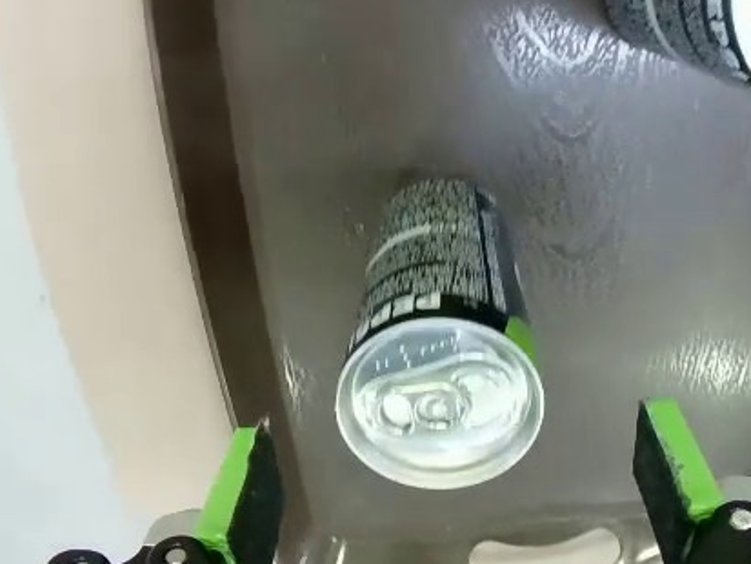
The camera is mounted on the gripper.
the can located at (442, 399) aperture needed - 44 mm
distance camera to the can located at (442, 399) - 157 mm
